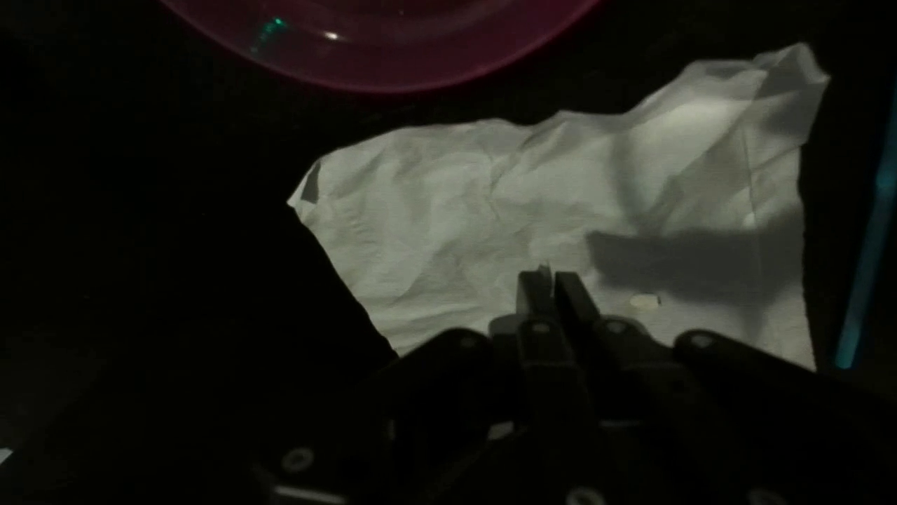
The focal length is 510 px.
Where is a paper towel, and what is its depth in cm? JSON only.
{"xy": [435, 193], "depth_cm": 21.5}
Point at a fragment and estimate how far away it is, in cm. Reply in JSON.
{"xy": [645, 301], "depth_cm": 23.8}
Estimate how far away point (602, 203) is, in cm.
20.6
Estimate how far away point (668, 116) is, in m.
0.185
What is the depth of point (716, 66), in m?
0.172
